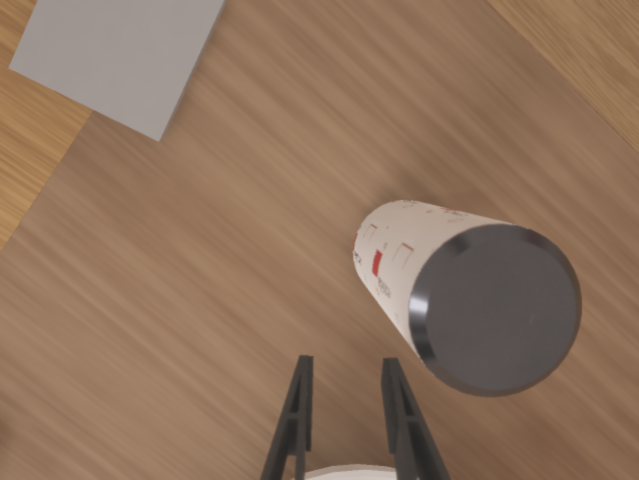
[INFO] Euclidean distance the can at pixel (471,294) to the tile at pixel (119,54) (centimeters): 20.3
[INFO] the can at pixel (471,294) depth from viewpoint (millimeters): 161
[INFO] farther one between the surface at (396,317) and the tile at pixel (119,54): tile at pixel (119,54)
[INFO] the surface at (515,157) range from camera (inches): 11.6
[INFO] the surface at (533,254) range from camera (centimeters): 16.1
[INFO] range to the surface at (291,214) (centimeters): 28.9
